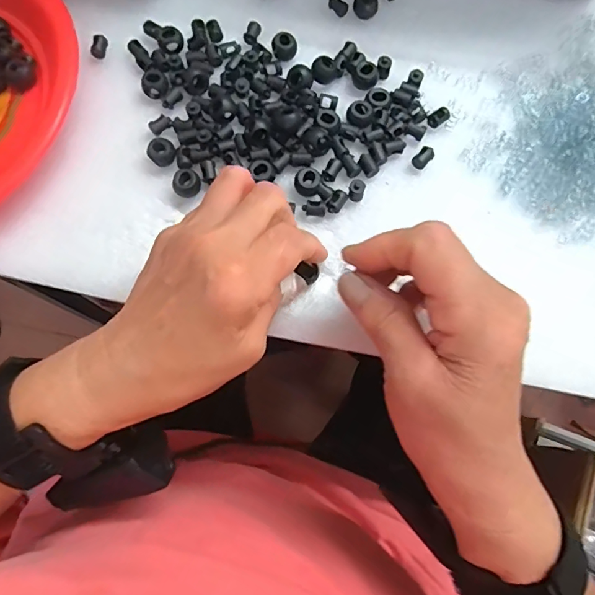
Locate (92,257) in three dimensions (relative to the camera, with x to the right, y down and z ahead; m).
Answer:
(-0.127, -0.025, 0.284)

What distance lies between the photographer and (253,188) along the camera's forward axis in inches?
9.61

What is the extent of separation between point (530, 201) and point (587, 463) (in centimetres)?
28.6

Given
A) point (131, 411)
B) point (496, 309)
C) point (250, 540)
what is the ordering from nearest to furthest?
point (496, 309) → point (131, 411) → point (250, 540)

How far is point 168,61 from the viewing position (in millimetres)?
311

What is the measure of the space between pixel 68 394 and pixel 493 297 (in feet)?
0.623

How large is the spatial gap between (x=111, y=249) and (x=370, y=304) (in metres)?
0.168

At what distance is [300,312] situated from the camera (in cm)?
27.5

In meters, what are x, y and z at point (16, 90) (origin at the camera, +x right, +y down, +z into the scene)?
(-0.190, -0.140, 0.309)

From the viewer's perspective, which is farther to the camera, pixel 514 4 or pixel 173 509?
pixel 514 4

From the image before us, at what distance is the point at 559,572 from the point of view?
0.651 ft

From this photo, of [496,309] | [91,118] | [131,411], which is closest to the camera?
[496,309]

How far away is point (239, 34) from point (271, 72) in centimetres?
3.9

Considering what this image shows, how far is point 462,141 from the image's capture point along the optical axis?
0.991ft

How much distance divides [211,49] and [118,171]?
0.107 metres

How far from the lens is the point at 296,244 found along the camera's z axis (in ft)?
0.773

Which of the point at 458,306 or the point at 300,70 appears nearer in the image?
the point at 458,306

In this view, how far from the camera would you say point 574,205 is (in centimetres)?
28.3

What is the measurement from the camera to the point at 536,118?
0.301 meters

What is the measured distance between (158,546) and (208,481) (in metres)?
0.086

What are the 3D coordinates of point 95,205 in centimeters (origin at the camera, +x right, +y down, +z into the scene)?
(-12.9, -5.9, 29.1)

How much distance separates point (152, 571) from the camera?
228mm

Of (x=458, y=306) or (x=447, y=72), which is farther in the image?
(x=447, y=72)
